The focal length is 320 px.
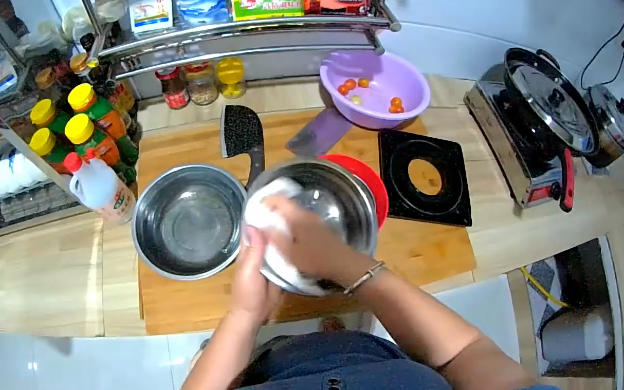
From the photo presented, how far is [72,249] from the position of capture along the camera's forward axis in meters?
0.553

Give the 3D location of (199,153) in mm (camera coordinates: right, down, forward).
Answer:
(-259, -101, 701)

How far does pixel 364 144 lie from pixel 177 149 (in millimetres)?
439

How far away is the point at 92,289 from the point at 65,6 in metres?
0.611

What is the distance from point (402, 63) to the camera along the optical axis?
30.65 inches

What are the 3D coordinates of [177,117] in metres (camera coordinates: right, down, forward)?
(-0.331, -0.201, 0.730)

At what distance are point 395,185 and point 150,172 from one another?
546mm

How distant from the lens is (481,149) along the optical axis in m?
0.818

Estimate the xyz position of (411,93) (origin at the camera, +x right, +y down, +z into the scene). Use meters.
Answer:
(0.274, -0.277, 0.797)

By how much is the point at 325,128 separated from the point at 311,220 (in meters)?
0.473

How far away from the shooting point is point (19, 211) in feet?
1.832

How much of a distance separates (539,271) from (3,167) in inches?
86.98

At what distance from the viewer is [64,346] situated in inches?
44.00

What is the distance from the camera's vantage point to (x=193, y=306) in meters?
0.550

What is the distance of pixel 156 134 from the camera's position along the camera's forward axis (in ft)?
2.238

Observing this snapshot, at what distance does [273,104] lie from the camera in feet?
2.484

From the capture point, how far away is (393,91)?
80.0 cm
